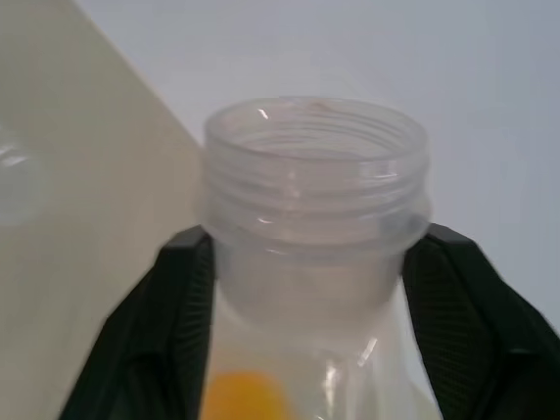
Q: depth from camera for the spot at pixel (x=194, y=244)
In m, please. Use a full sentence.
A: The distance between the lens and the spot at pixel (x=194, y=244) is 0.07 metres.
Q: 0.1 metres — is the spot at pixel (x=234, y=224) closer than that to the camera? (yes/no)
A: yes
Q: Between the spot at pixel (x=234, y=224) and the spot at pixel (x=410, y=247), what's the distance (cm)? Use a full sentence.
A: A string stretched from the spot at pixel (x=234, y=224) to the spot at pixel (x=410, y=247) would measure 4 centimetres.
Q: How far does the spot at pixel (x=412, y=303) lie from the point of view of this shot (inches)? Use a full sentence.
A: The spot at pixel (x=412, y=303) lies at roughly 3 inches from the camera.
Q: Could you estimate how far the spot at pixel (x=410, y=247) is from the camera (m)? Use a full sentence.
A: The spot at pixel (x=410, y=247) is at a depth of 0.08 metres.
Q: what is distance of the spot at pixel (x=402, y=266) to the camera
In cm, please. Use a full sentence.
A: In camera coordinates, the spot at pixel (x=402, y=266) has a depth of 9 centimetres.
